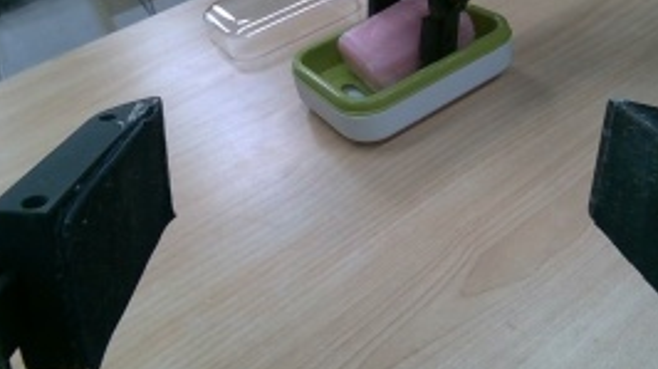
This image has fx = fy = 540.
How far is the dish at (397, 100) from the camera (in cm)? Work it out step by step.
Actual span ≈ 13.8 cm
Edge pixels: (303, 100), (511, 55)
Span in pixels = sqrt((511 - 303)^2 + (100 - 55)^2) = 213 px
Distance from the camera = focal length * actual span / span in pixels = 540 * 13.8 / 213 = 35.0 cm
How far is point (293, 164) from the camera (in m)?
0.34
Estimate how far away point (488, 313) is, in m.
0.23
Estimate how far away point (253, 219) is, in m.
0.31
